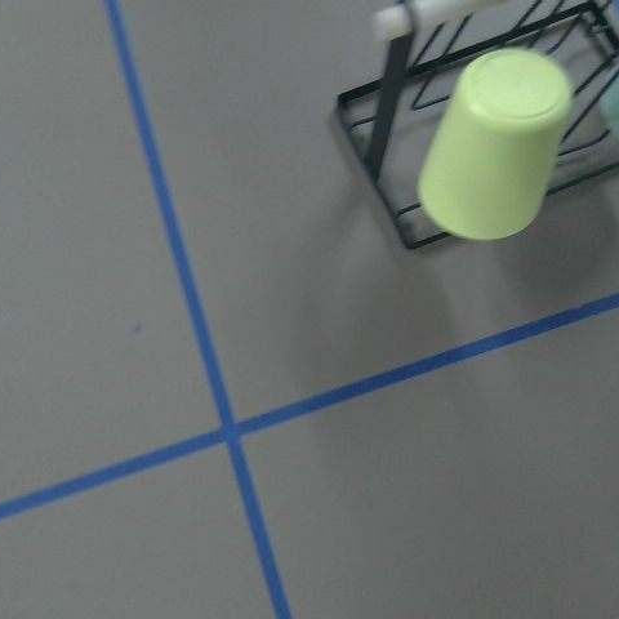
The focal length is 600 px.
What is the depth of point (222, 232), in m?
0.45
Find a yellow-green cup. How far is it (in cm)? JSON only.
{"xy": [493, 155], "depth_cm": 30.3}
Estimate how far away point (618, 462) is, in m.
0.42
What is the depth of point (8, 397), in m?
0.43
